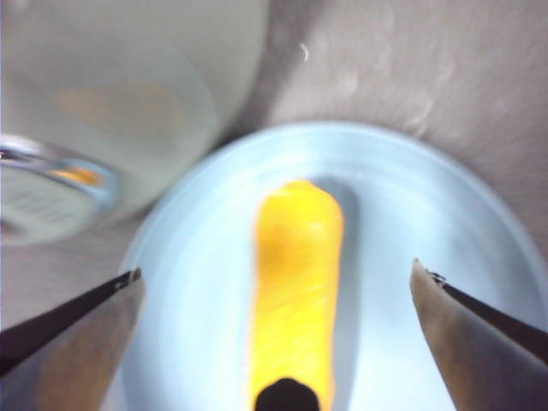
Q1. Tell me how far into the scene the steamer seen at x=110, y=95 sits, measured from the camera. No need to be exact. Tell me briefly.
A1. Roughly 14 cm from the viewpoint.

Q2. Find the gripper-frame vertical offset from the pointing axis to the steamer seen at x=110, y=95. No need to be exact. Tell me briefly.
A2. Go 6 cm up.

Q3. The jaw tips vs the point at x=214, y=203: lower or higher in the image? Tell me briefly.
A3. The jaw tips are lower in the image.

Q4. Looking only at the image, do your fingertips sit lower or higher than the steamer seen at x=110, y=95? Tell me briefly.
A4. The fingertips are lower in the image.

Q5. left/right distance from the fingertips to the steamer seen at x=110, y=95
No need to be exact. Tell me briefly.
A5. For the steamer seen at x=110, y=95: 6 cm to the left.

